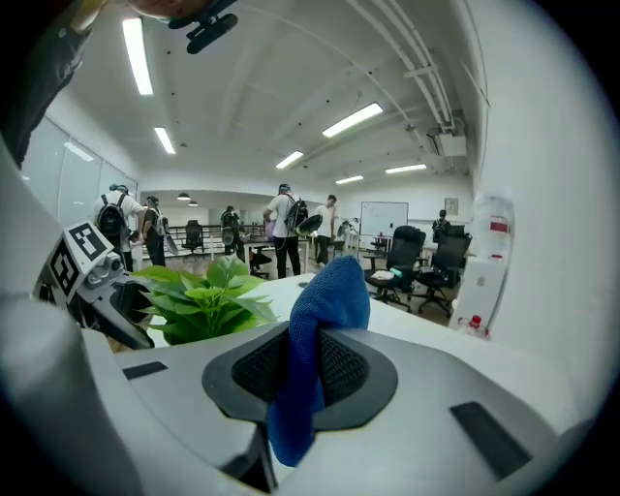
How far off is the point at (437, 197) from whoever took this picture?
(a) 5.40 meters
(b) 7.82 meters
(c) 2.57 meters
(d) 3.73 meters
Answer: d
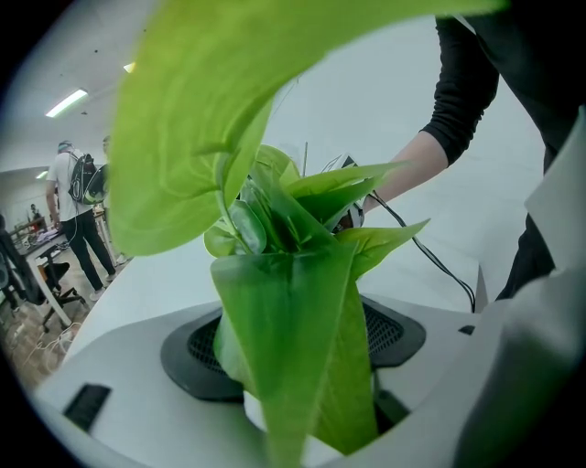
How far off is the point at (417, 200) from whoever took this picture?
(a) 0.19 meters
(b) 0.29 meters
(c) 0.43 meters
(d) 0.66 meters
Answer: c
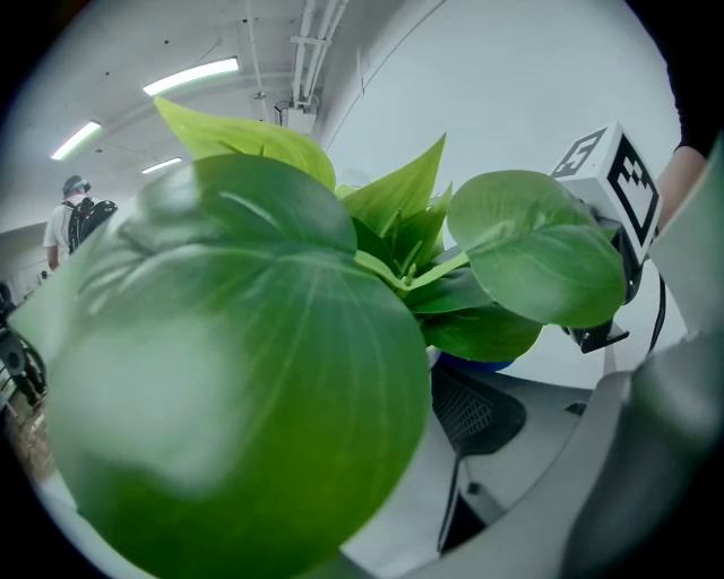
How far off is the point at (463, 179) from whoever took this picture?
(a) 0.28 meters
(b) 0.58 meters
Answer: b
